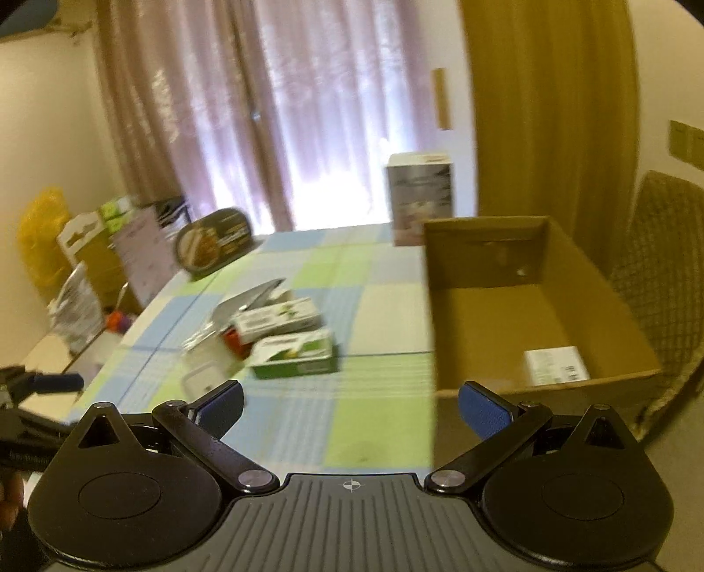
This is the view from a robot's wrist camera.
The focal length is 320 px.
Input: Point to a cardboard box.
Output: (484, 317)
Input: If you measured straight from the point at (162, 362) to the white packet at (555, 368) with a ruler, what would you get?
Output: About 594 mm apart.
